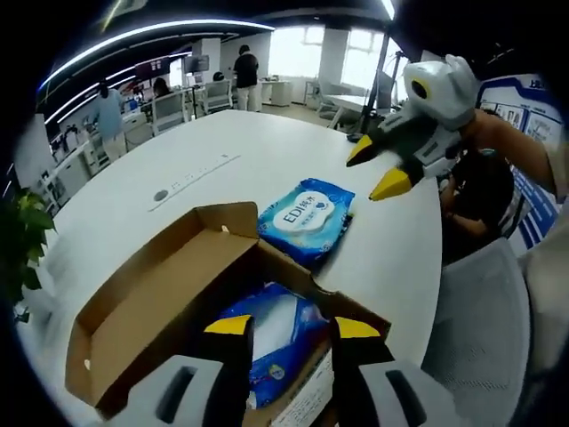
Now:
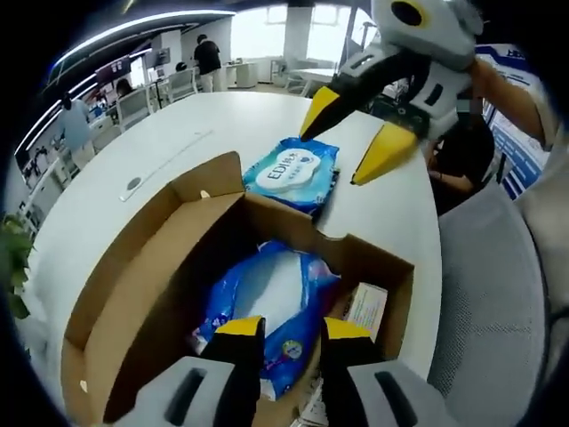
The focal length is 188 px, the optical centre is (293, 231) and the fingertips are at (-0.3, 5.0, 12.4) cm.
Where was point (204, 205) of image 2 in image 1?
[222, 243]
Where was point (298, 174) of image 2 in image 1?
[311, 220]
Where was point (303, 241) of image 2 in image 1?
[302, 289]
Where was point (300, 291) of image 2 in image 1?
[291, 328]
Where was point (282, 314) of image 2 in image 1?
[274, 343]
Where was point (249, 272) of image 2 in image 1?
[252, 307]
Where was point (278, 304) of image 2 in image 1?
[272, 335]
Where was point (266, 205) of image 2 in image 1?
[274, 255]
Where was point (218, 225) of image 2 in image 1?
[231, 267]
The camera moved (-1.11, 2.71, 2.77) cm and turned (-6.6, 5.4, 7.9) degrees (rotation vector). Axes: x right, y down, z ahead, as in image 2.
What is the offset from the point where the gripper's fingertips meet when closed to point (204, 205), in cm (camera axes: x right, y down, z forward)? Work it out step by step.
Match in image 1: (222, 243)
Lens distortion: too large to triangulate
Depth ≈ 17.7 cm
Right of the camera ≈ -9.1 cm
Down from the camera ≈ -2.7 cm
Offset = (right, down, depth) - fingertips = (-9.1, -2.7, 17.7) - (-0.3, 5.0, 12.4) = (-8.8, -7.7, 5.3) cm
Between the fingers? no
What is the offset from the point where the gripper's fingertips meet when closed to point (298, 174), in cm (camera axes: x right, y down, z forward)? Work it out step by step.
Match in image 1: (311, 220)
Lens distortion: too large to triangulate
Depth ≈ 24.2 cm
Right of the camera ≈ 0.7 cm
Down from the camera ≈ -7.6 cm
Offset = (right, down, depth) - fingertips = (0.7, -7.6, 24.2) - (-0.3, 5.0, 12.4) = (1.0, -12.6, 11.8) cm
Between the fingers? no
